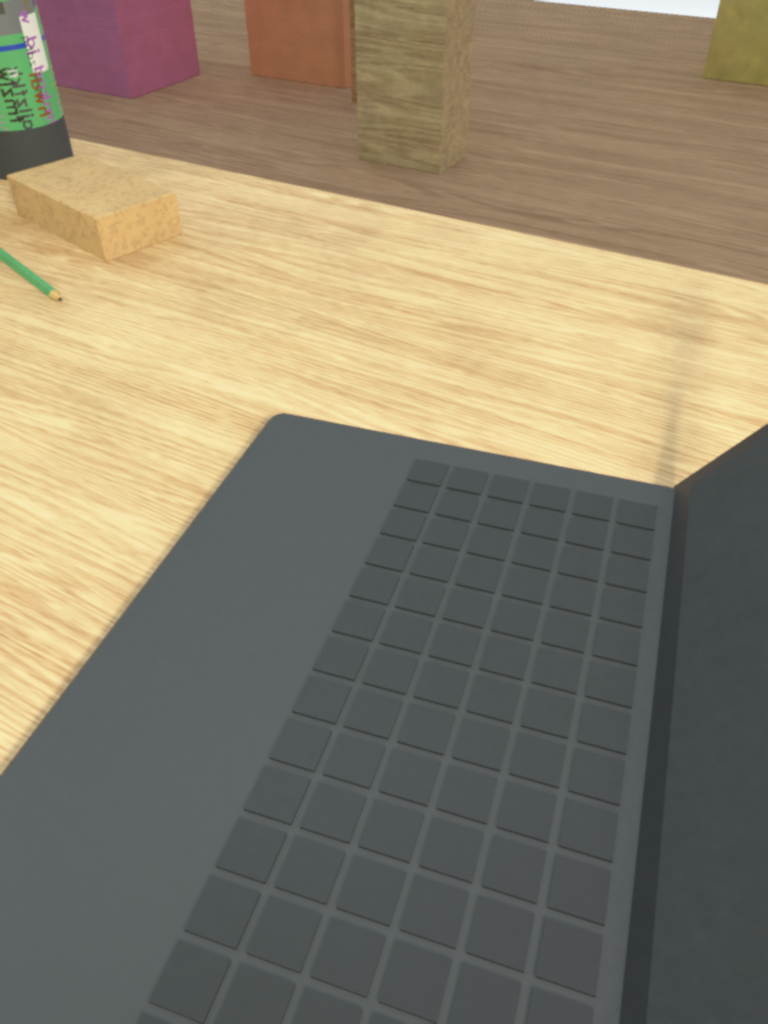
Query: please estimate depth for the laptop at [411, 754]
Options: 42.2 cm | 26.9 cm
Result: 26.9 cm
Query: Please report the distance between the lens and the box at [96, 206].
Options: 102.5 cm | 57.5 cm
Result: 57.5 cm
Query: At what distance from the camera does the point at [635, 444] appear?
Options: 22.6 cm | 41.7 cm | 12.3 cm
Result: 41.7 cm
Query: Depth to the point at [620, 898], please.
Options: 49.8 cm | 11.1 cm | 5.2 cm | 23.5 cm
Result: 23.5 cm
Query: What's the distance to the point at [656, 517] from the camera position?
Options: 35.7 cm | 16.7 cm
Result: 35.7 cm
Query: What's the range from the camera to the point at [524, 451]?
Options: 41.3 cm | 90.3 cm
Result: 41.3 cm
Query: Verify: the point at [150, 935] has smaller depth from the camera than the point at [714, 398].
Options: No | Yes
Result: Yes
